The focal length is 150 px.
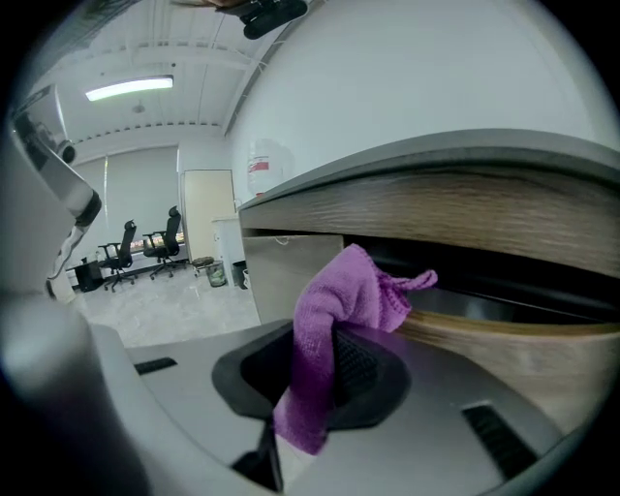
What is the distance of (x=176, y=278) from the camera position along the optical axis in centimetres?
184.8

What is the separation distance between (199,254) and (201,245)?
0.17 metres

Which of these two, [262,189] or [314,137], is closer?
[314,137]

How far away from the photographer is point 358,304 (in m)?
0.10

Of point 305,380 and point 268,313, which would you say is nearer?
point 305,380

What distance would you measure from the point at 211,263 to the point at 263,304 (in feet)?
6.67

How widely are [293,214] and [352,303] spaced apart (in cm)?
15.1

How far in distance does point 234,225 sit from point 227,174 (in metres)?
1.72

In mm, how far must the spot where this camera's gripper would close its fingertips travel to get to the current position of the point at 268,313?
329

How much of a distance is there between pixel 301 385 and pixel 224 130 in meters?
3.83

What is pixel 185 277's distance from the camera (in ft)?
6.19

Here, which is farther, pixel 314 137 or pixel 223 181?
pixel 223 181

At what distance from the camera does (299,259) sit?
0.22m

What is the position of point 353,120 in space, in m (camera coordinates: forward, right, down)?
(0.546, 0.195, -0.607)

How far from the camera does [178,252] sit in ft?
7.59

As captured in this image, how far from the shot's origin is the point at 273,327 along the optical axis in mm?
87

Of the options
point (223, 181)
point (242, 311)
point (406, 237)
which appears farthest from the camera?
point (223, 181)

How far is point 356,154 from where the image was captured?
104 mm

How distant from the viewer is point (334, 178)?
0.432 ft

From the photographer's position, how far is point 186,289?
4.960 ft

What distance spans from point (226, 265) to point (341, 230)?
1724 millimetres

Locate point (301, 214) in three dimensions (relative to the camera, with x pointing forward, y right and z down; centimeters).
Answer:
(19.0, -1.3, -4.6)

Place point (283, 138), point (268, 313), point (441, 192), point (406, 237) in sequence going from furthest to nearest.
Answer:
point (283, 138)
point (268, 313)
point (406, 237)
point (441, 192)

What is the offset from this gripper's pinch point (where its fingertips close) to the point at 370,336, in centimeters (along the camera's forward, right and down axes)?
(-3.4, 4.0, -0.4)

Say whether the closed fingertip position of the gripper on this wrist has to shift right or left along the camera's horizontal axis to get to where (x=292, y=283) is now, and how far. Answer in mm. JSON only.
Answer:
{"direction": "left", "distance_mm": 27}

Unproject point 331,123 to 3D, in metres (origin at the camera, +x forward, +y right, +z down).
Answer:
(0.639, 0.108, -0.674)

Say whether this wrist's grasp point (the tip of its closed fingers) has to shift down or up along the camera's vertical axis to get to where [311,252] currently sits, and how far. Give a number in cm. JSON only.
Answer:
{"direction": "up", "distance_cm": 4.9}
